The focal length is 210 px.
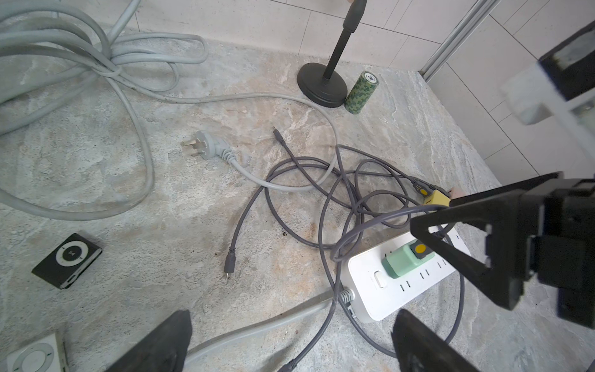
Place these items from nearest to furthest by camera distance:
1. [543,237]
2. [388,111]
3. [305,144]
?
[543,237], [305,144], [388,111]

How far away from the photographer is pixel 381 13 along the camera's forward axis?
52.2 centimetres

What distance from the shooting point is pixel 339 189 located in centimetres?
34.7

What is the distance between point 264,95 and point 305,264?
282mm

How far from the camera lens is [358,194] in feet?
1.143

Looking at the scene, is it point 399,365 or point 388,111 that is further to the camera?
point 388,111

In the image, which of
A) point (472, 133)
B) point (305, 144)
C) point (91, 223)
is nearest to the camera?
point (91, 223)

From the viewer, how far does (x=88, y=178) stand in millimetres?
230

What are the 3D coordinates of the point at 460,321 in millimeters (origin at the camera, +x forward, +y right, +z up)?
(306, 236, -183)

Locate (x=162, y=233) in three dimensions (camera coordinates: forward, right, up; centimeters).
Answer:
(22.9, -14.9, -5.0)

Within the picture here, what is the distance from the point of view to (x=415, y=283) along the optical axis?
0.898ft

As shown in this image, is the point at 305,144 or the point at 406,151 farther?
the point at 406,151

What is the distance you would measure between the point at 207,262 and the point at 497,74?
2.573 ft

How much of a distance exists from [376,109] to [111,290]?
1.758 feet

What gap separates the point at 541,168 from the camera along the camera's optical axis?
520mm

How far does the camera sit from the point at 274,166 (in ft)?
1.059

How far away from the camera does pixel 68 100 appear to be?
255mm

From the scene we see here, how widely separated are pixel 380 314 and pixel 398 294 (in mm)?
38

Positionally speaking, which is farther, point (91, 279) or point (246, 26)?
point (246, 26)

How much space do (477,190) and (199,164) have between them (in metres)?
0.565

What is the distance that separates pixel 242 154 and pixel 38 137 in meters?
0.225

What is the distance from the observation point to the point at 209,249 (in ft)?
0.778

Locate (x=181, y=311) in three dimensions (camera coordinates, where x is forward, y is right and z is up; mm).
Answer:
(87, -50, -50)
